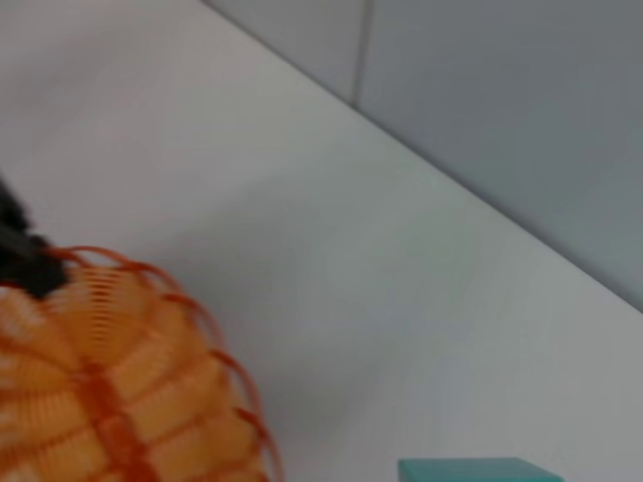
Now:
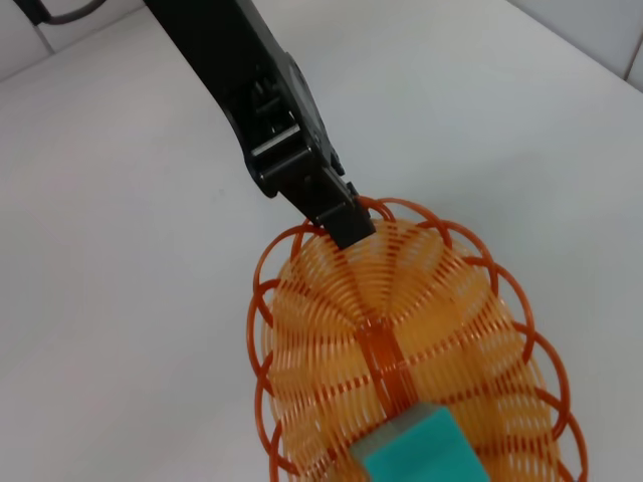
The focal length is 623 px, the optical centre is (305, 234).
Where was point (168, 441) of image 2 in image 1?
out of view
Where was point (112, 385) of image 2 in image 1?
out of view
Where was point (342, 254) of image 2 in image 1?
[41, 304]
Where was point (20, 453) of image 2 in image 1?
out of view
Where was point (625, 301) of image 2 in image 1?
[350, 311]
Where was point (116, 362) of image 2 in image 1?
out of view
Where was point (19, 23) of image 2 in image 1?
out of view
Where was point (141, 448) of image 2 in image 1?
out of view
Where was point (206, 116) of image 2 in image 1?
out of view
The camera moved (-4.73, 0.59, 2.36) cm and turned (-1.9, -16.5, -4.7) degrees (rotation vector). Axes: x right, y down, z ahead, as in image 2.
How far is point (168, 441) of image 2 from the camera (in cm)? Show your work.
Match in image 1: out of view, so can't triangulate
Depth by eye ≈ 39.3 cm
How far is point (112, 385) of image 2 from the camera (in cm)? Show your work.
Match in image 1: out of view, so can't triangulate
Depth by eye ≈ 40.7 cm
